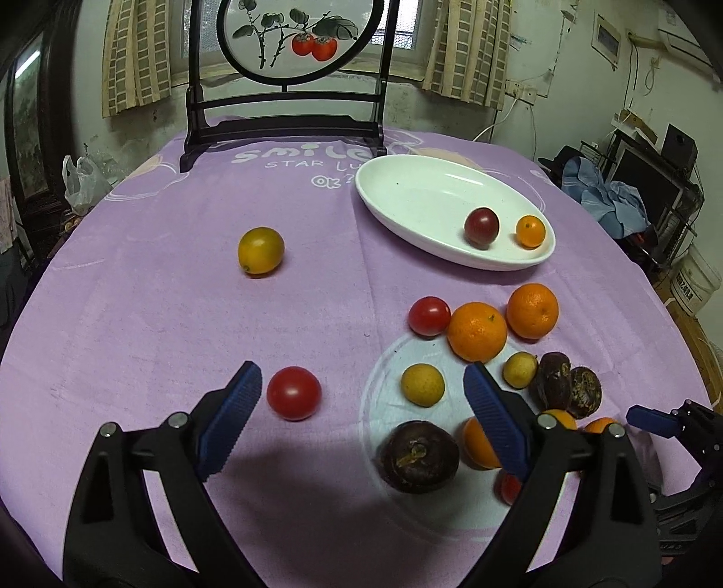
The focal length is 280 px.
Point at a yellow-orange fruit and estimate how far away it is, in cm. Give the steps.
Position in the image: (261, 251)
Edges: (257, 227), (264, 275)
Apparent span = sqrt((264 - 257)^2 + (275 - 227)^2) = 49 px
Actual span ≈ 3.9 cm
Distance from the camera = focal length * actual span / apparent span = 280 * 3.9 / 49 = 22.3 cm
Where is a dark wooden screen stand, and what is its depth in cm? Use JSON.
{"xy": [285, 131], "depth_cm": 43.0}
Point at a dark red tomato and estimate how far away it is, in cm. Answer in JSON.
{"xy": [481, 226], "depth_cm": 25.7}
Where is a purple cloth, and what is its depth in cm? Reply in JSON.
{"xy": [158, 317], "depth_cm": 17.4}
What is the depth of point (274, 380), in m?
0.138
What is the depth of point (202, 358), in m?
0.160
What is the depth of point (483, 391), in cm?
9.2
